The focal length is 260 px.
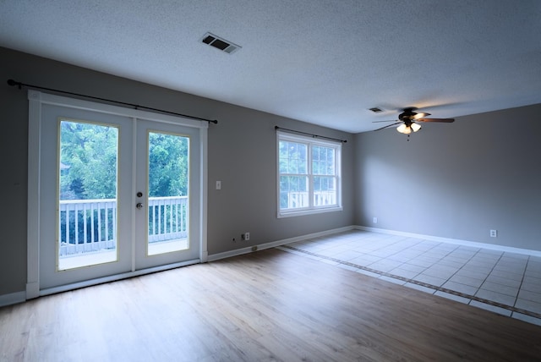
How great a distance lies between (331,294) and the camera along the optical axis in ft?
9.39

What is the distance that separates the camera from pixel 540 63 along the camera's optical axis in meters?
2.84

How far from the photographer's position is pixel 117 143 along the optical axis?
326cm

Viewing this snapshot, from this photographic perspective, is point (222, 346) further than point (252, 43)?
No

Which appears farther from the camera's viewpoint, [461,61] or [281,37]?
[461,61]

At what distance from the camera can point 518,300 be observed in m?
2.71

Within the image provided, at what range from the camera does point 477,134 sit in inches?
195

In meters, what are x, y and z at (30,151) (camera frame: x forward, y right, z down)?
(2.68, -2.49, -0.30)

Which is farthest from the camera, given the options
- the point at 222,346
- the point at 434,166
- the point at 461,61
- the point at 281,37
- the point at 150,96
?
the point at 434,166

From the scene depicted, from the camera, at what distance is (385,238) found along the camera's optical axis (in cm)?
568

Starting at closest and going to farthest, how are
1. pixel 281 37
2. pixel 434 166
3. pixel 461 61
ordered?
pixel 281 37 → pixel 461 61 → pixel 434 166

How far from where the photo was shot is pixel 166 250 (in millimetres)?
3680

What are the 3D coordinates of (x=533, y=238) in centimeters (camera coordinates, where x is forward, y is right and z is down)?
(441, 447, 98)

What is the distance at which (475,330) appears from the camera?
2172 millimetres

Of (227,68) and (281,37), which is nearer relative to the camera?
(281,37)

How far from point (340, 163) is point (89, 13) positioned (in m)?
5.54

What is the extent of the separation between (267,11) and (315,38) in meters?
0.58

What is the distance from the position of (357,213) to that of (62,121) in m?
6.24

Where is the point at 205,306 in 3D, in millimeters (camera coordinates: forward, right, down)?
(2572, -641, 1244)

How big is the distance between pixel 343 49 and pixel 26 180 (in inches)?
137

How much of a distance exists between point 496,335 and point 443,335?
0.43 meters

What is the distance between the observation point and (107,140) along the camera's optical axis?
3.20 metres

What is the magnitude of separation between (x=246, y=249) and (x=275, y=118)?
8.20 feet
